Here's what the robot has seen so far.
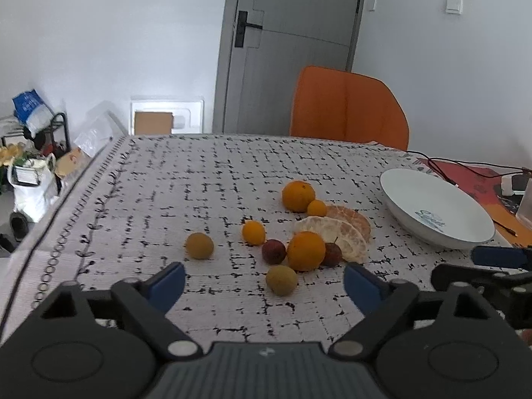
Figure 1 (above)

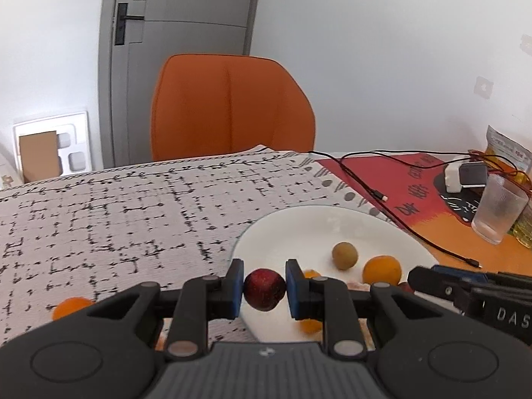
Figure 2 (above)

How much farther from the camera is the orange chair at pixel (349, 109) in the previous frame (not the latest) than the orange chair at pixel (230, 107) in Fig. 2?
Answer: 0.184 m
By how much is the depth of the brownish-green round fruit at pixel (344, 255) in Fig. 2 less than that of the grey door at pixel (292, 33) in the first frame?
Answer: 1.275 m
